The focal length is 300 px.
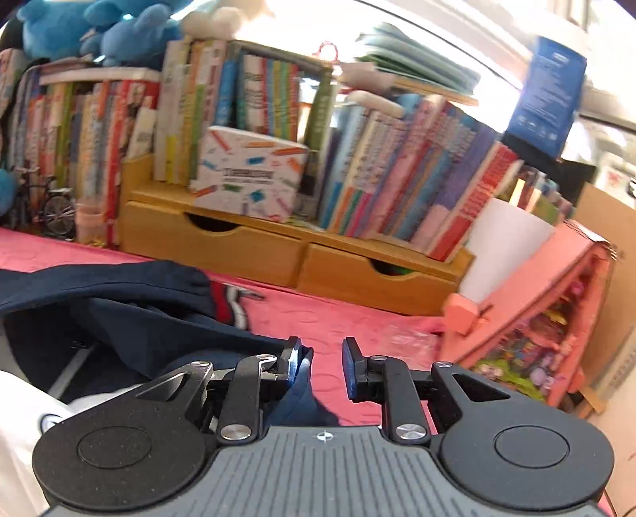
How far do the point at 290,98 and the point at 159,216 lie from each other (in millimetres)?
227

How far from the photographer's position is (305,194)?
0.392 meters

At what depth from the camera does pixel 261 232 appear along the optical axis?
35.3 centimetres

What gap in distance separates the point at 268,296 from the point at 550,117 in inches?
19.82

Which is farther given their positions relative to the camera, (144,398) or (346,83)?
(346,83)

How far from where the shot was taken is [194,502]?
0.114 ft

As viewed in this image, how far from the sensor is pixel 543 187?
34.5 cm

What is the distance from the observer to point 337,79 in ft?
1.107

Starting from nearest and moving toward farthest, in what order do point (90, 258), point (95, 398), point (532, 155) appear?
point (95, 398) → point (90, 258) → point (532, 155)

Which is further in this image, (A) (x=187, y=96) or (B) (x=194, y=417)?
(A) (x=187, y=96)

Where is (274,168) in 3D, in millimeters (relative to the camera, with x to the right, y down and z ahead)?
(-58, -121, 322)

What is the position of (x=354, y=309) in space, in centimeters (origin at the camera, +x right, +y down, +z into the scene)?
(4.0, 4.7, 40.2)

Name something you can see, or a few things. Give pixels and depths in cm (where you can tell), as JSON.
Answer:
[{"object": "jacket", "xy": [139, 318]}, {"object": "pink toy house", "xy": [557, 318], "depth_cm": 25.0}]

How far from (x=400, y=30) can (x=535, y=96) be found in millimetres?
233

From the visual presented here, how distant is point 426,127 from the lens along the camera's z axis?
0.350 metres

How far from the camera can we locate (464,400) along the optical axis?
2.61 inches

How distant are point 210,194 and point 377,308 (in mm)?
272

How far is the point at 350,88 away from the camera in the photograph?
1.106 ft
